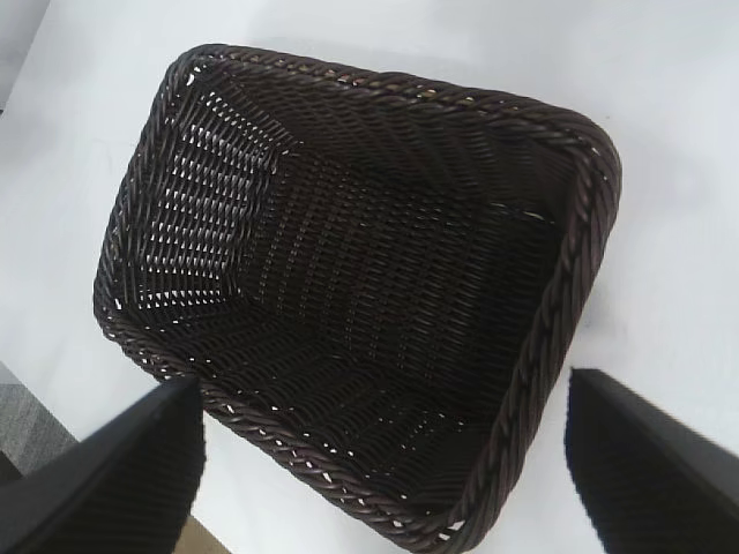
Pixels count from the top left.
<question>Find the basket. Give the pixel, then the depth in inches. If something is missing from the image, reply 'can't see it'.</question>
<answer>(x=543, y=346), 8.4 inches</answer>
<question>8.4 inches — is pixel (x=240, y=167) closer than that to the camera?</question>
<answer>No</answer>
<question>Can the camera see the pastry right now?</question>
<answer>No</answer>
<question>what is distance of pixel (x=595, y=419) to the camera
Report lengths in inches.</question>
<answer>About 4.2 inches</answer>
